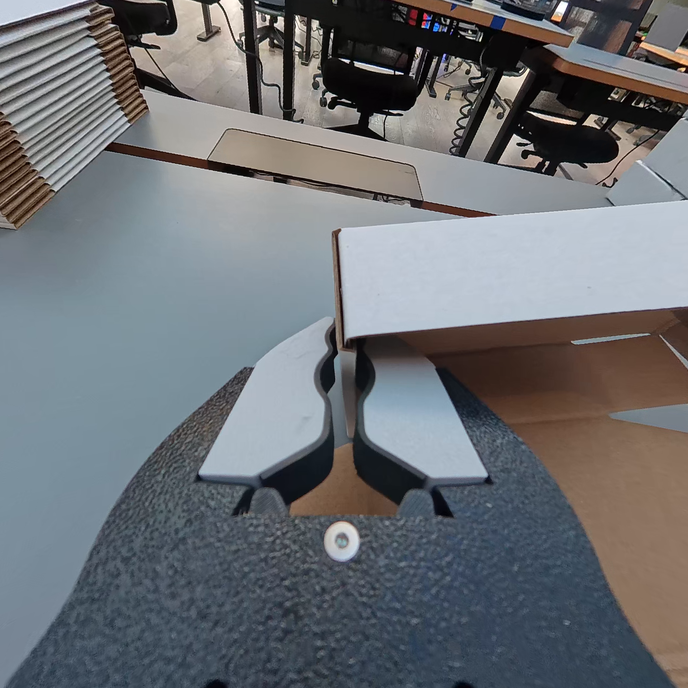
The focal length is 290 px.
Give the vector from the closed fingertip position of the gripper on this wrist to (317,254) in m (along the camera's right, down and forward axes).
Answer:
(-0.024, -0.071, 0.121)

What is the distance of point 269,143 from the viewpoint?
37.2 cm

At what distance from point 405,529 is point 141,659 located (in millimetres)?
40

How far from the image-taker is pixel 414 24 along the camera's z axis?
1184mm

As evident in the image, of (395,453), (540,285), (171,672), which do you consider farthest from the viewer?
(540,285)

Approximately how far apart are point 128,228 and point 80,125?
0.13 m

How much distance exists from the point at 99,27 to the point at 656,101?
7.057 ft

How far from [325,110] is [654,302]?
309.0cm

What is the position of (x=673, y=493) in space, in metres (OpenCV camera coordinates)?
(0.191, 0.087, 0.167)

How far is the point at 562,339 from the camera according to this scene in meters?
0.18

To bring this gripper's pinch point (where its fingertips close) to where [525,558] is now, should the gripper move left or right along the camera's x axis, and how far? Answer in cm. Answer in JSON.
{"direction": "right", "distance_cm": 3.1}

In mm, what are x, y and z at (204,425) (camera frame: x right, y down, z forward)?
(-36, 21, 74)

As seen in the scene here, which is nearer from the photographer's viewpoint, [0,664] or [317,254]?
[0,664]

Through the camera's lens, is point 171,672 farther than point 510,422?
No

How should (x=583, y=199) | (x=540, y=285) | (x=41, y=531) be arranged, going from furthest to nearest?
(x=583, y=199) > (x=41, y=531) > (x=540, y=285)

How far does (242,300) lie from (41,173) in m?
0.20

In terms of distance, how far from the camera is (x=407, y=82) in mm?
1560

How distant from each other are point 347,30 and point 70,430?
5.582ft

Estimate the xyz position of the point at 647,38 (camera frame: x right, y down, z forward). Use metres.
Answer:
(3.396, -3.420, 3.231)

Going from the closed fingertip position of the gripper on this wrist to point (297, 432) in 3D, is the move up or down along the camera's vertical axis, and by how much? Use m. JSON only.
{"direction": "down", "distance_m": 0.033}

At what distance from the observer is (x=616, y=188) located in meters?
0.45

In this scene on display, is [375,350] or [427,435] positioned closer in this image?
[427,435]

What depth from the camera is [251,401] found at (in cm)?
8.1

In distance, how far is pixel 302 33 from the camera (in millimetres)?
3586

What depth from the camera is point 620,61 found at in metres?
1.41

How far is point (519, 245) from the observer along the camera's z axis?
0.322 ft

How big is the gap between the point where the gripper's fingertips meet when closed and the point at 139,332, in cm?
14.1
